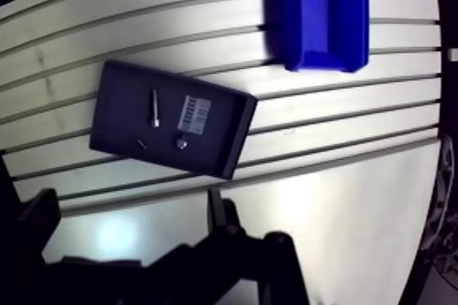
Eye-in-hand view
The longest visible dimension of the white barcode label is 5.0 cm.
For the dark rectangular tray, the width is 12.7 cm.
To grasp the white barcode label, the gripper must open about 3.5 cm.
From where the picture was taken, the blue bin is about 39.5 cm away.
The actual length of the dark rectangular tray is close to 21.0 cm.
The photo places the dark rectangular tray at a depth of 43.6 cm.
